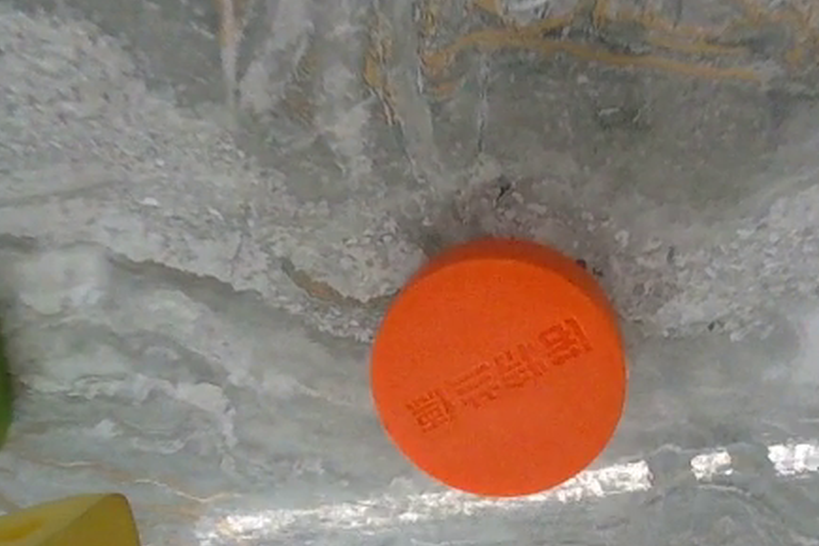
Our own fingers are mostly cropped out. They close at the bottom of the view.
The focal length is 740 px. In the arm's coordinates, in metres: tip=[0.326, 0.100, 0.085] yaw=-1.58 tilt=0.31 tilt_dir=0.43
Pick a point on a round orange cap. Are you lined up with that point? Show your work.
Round orange cap: pixel (497, 366)
Spot straight below the gripper: (521, 385)
Error right in the picture ~ -0.005 m
Error up in the picture ~ 0.004 m
Picture right, in the arm's axes = (cos(yaw), sin(yaw)) = (cos(-1.58), sin(-1.58)) = (-0.009, -1.000)
Picture up, in the arm's axes = (-sin(yaw), cos(yaw)) = (1.000, -0.009)
Move = error right * picture right + error up * picture up = -0.005 * (-0.009, -1.000) + 0.004 * (1.000, -0.009) = (0.004, 0.005) m
Goal = tip + move = (0.326, 0.100) + (0.004, 0.005) = (0.330, 0.105) m
Distance to move = sqrt(0.004**2 + 0.005**2) = 0.006 m
Lined up (within 0.02 m)? 0.006 < 0.02, so yes
